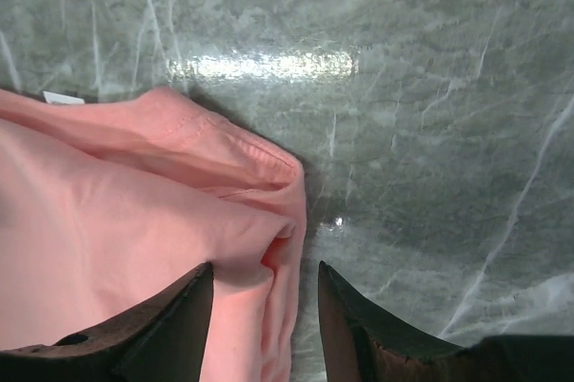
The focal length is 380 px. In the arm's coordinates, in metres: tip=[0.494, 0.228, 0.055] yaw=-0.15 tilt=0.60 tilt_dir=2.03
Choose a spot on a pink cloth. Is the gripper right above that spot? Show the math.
Pink cloth: pixel (96, 201)
Spot straight below the gripper: (275, 258)
Offset right in the image ≈ -0.081 m
Offset up in the image ≈ 0.020 m
Image right, in the arm's axes = (cos(yaw), sin(yaw)) = (cos(-0.15), sin(-0.15)) = (0.989, -0.149)
Image up, in the arm's axes = (-sin(yaw), cos(yaw)) = (0.149, 0.989)
Move = offset right × image right + offset up × image up = -0.081 × (0.989, -0.149) + 0.020 × (0.149, 0.989) = (-0.077, 0.032) m
New position = tip + move = (0.494, 0.228) + (-0.077, 0.032) = (0.417, 0.260) m
Distance to move = √((-0.077)² + 0.032²) = 0.083 m
Lined up (within 0.02 m)? 0.083 ≥ 0.02, so no
